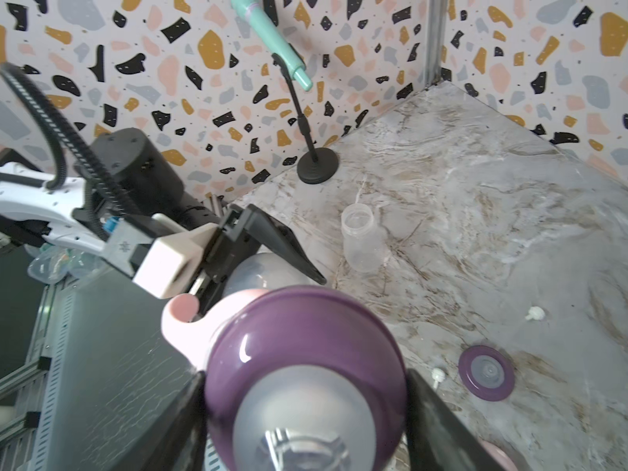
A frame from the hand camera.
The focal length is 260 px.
1. depth of point x=164, y=109
approximately 58.7 cm
2. between point x=420, y=434 and point x=222, y=84 which is further from camera
point x=222, y=84
3. Does point x=586, y=104 fall at a range of less than 40 cm from the camera? Return a boolean.
false
4. In this picture, how far from the camera is point x=495, y=363?
approximately 37.9 cm
